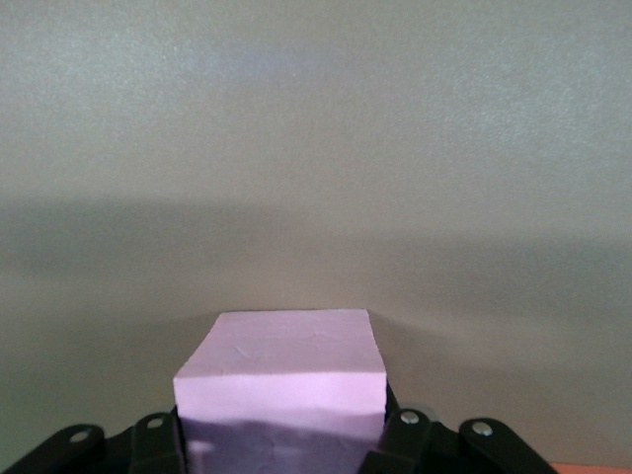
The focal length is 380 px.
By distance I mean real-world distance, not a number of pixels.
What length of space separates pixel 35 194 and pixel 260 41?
0.12 m

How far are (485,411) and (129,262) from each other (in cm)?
17.5

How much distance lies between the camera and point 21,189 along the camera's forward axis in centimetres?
16.3

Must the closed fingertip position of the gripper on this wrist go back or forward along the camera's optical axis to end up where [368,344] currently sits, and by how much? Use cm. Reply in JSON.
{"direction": "back", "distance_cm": 3.4}

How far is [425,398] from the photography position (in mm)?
175

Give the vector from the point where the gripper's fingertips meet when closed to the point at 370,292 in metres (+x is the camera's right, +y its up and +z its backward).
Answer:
(0.034, 0.036, -0.003)

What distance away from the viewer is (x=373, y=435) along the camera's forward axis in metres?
0.11

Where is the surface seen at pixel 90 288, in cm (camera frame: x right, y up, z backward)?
(-10.3, -2.3, -17.1)

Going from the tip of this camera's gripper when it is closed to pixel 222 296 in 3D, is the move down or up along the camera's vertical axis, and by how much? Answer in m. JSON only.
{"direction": "up", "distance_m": 0.034}

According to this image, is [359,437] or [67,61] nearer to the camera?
[359,437]

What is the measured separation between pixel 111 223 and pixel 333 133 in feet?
0.34

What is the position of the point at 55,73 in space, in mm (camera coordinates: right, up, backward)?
(-107, 67, -154)

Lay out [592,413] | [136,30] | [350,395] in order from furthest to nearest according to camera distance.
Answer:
1. [592,413]
2. [136,30]
3. [350,395]

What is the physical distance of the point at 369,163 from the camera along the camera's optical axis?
15.6 centimetres

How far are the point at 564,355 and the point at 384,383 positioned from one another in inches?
4.32

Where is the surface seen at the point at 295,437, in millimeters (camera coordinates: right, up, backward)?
(-7, -58, -111)

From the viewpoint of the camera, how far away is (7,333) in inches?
6.96

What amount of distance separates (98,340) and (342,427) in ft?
0.42

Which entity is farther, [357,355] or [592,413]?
[592,413]

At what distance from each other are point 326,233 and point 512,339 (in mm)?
95

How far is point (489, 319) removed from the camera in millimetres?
167

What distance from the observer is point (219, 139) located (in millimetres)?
157

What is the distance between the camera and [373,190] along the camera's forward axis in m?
0.16

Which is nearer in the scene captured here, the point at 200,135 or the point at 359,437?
the point at 359,437

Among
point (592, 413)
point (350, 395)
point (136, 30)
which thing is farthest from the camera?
point (592, 413)

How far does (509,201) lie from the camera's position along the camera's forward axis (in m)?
0.16

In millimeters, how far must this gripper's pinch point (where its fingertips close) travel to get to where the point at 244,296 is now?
41
